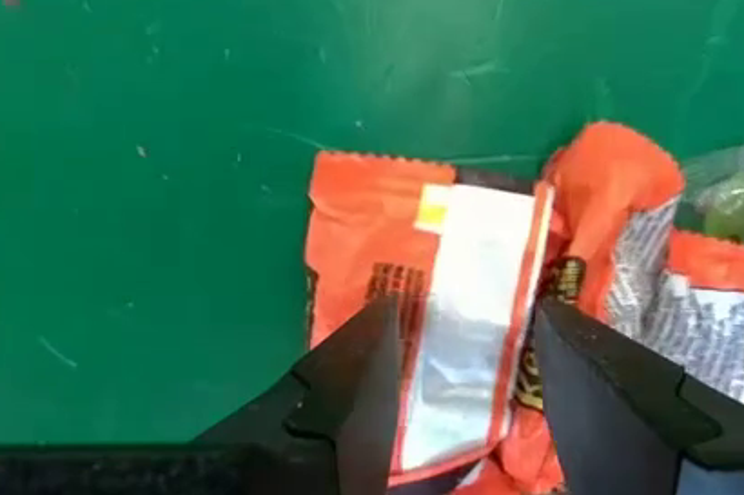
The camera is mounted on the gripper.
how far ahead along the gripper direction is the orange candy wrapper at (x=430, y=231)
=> 0.3 in.
